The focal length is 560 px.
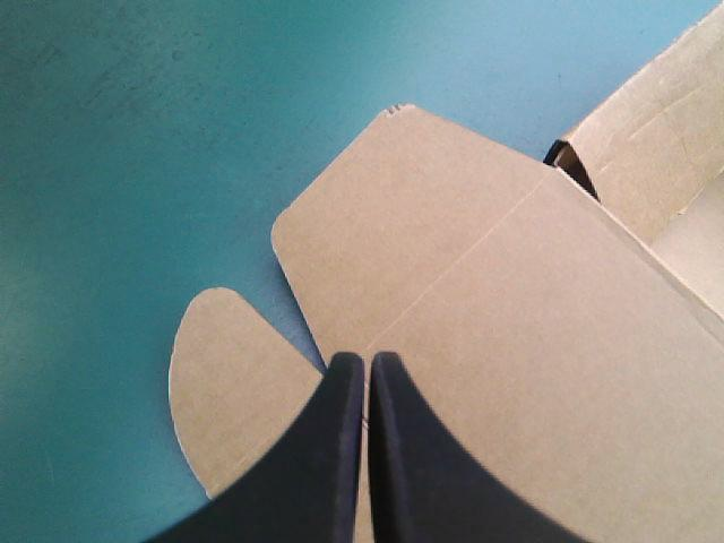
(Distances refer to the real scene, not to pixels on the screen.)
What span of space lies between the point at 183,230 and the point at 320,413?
32.0 centimetres

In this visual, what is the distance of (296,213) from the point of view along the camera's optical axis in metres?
0.39

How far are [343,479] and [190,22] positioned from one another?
434 mm

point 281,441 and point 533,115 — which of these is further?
point 533,115

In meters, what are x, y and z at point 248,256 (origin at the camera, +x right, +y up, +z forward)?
(-0.077, -0.007, 0.384)

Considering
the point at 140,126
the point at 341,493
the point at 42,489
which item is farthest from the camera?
the point at 140,126

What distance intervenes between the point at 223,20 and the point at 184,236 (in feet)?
0.58

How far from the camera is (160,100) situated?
41.4cm

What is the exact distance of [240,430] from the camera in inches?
13.64

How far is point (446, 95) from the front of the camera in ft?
1.41

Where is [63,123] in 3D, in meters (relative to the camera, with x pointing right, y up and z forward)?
(-0.213, 0.087, 0.405)

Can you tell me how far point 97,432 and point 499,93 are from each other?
1.197 feet

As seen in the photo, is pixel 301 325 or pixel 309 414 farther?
pixel 301 325

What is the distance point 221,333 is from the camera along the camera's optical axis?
0.36 metres

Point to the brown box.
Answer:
(509,294)

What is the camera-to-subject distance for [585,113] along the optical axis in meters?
0.43

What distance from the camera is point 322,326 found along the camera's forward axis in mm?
358

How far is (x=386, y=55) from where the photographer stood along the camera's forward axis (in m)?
0.44
